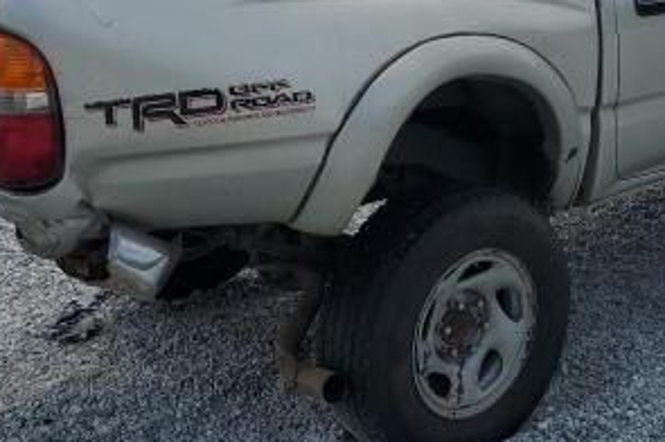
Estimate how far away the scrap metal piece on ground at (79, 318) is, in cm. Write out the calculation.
Edge pixels: (46, 337), (105, 294)
True size ≈ 27.9 cm
Size in pixels = √((105 − 46)² + (337 − 294)²) = 73 px
Focal length ≈ 1150 px
Distance = focal length × true size ÷ size in pixels = 1150 × 27.9 ÷ 73 = 439.5 cm
